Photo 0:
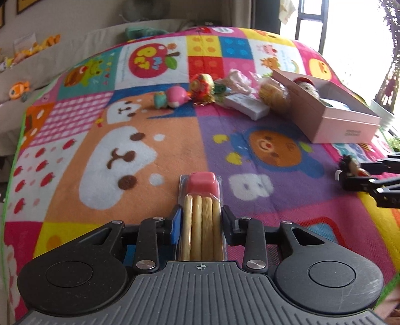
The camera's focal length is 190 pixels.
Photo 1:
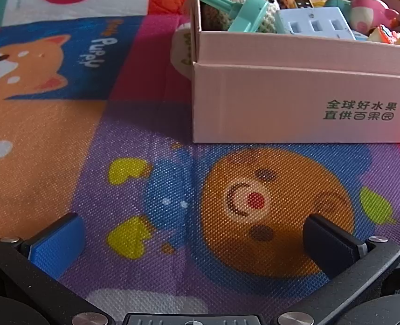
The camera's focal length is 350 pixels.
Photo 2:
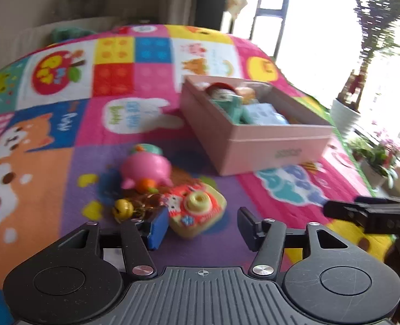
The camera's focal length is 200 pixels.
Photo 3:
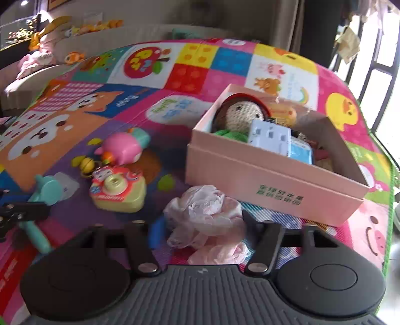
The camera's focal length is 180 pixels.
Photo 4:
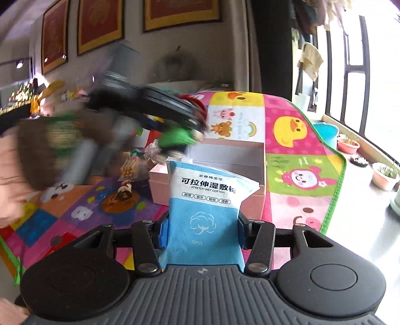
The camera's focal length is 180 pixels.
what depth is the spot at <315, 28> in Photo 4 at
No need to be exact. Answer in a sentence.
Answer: The spot at <315, 28> in Photo 4 lies at roughly 1629mm from the camera.
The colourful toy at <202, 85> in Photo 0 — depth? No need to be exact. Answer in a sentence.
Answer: From the look of it, the colourful toy at <202, 85> in Photo 0 is 321mm from the camera.
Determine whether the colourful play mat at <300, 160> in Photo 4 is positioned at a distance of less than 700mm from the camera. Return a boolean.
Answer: True
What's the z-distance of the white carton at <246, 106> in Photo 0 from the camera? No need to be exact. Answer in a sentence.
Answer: The white carton at <246, 106> in Photo 0 appears at a camera distance of 304mm.
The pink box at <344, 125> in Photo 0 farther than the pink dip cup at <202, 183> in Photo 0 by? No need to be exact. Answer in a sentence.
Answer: Along the optical axis, the pink box at <344, 125> in Photo 0 lies beyond the pink dip cup at <202, 183> in Photo 0 by 78mm.
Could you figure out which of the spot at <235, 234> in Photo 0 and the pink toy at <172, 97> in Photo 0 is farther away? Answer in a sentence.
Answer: Between the spot at <235, 234> in Photo 0 and the pink toy at <172, 97> in Photo 0, the one lying at greater depth is the pink toy at <172, 97> in Photo 0.
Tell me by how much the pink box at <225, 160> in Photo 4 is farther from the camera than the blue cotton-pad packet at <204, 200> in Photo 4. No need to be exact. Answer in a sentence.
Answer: The range offset of the pink box at <225, 160> in Photo 4 beyond the blue cotton-pad packet at <204, 200> in Photo 4 is 351mm.
